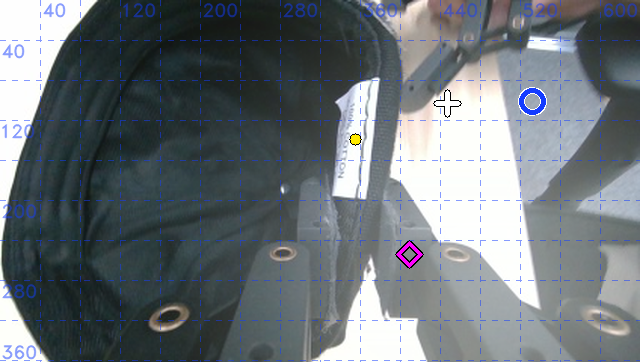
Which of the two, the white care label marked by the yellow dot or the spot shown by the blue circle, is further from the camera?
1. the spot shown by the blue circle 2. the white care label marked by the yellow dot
1
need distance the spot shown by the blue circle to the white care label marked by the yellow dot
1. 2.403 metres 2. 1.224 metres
2
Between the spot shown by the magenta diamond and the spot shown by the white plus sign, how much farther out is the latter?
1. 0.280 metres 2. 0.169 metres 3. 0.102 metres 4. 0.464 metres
2
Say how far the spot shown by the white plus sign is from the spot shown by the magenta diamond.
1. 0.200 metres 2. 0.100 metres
1
